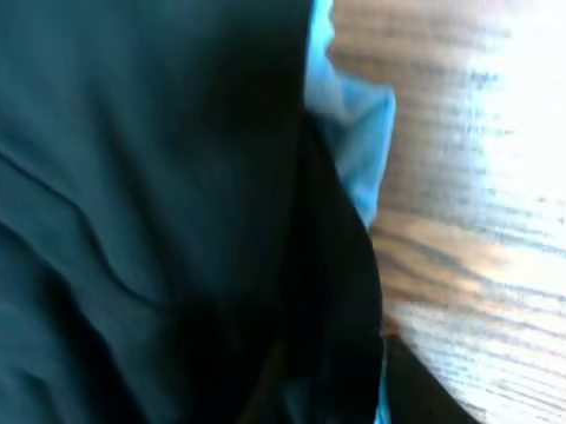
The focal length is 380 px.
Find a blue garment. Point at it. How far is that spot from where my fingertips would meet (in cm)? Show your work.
Where the fingertips would meet: at (332, 348), depth ≈ 9.5 cm
Blue garment: at (351, 104), depth ≈ 9.6 cm
Forward = object depth - fingertip depth = 9.6 - 9.5 = 0.1 cm
Right of the fingertips ≈ 0.5 cm
Down from the fingertips ≈ -6.1 cm
Total distance = √(forward² + right² + down²) = √(0.1² + 0.5² + (-6.1)²) = 6.1 cm
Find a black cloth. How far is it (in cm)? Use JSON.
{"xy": [168, 280], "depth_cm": 8.0}
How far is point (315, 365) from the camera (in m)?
0.097
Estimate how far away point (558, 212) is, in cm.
10.2
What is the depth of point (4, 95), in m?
0.070
